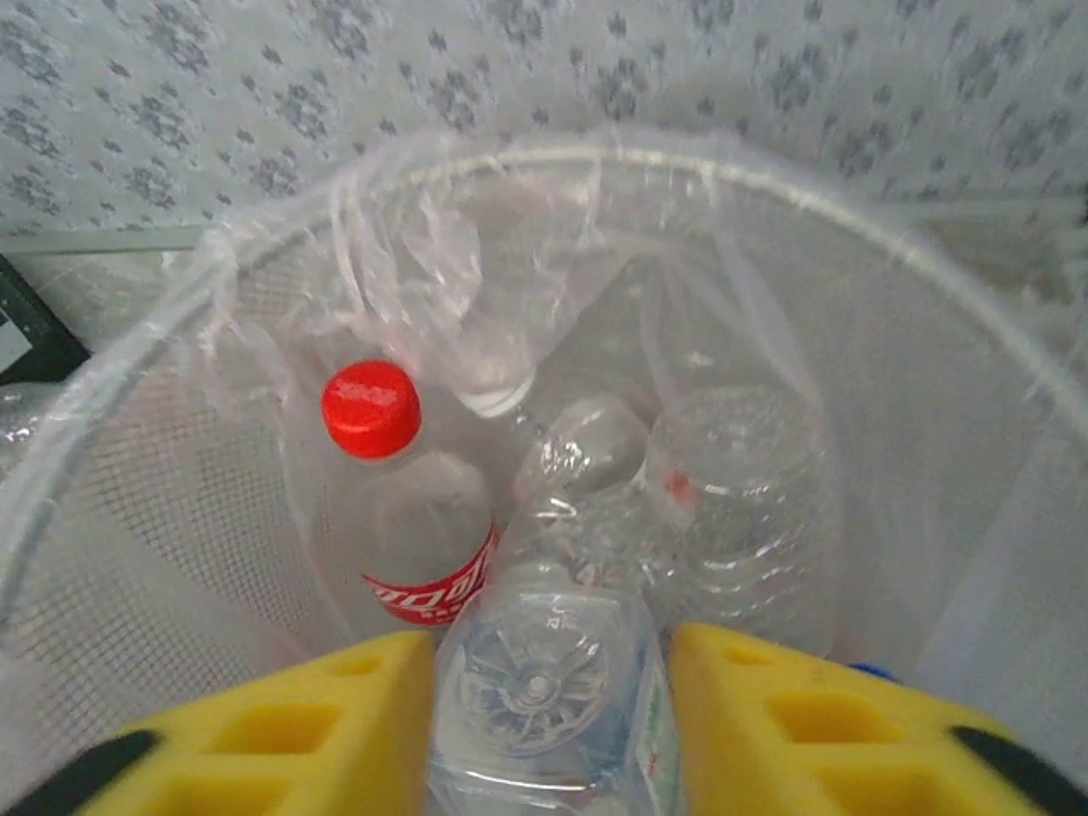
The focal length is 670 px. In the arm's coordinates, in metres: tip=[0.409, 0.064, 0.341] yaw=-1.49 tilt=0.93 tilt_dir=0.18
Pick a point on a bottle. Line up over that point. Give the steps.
Bottle: at (410, 526)
Spot straight below the gripper: (599, 700)
Offset right in the picture ~ -0.071 m
Offset up in the picture ~ 0.065 m
Picture right, in the arm's axes = (cos(yaw), sin(yaw)) = (cos(-1.49), sin(-1.49)) = (0.081, -0.997)
Picture up, in the arm's axes = (-sin(yaw), cos(yaw)) = (0.997, 0.081)
Move = offset right * picture right + offset up * picture up = -0.071 * (0.081, -0.997) + 0.065 * (0.997, 0.081) = (0.059, 0.076) m
Goal = tip + move = (0.409, 0.064) + (0.059, 0.076) = (0.468, 0.140) m
Length of the move = sqrt(0.059**2 + 0.076**2) = 0.096 m
Lined up to begin with (within 0.02 m)? 0.096 >= 0.02, so no
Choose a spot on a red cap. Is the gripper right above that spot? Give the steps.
Red cap: at (371, 412)
Spot straight below the gripper: (599, 700)
Offset right in the picture ~ -0.066 m
Offset up in the picture ~ 0.084 m
Picture right, in the arm's axes = (cos(yaw), sin(yaw)) = (cos(-1.49), sin(-1.49)) = (0.081, -0.997)
Picture up, in the arm's axes = (-sin(yaw), cos(yaw)) = (0.997, 0.081)
Move = offset right * picture right + offset up * picture up = -0.066 * (0.081, -0.997) + 0.084 * (0.997, 0.081) = (0.078, 0.073) m
Goal = tip + move = (0.409, 0.064) + (0.078, 0.073) = (0.487, 0.137) m
Length of the move = sqrt(0.078**2 + 0.073**2) = 0.107 m
Lined up (within 0.02 m)? 0.107 >= 0.02, so no
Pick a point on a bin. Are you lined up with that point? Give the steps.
Bin: at (164, 585)
Spot straight below the gripper: (599, 700)
Offset right in the picture ~ -0.127 m
Offset up in the picture ~ 0.034 m
Picture right, in the arm's axes = (cos(yaw), sin(yaw)) = (cos(-1.49), sin(-1.49)) = (0.081, -0.997)
Picture up, in the arm's axes = (-sin(yaw), cos(yaw)) = (0.997, 0.081)
Move = offset right * picture right + offset up * picture up = -0.127 * (0.081, -0.997) + 0.034 * (0.997, 0.081) = (0.024, 0.129) m
Goal = tip + move = (0.409, 0.064) + (0.024, 0.129) = (0.433, 0.193) m
Length of the move = sqrt(0.024**2 + 0.129**2) = 0.131 m
Lined up (within 0.02 m)? 0.131 >= 0.02, so no
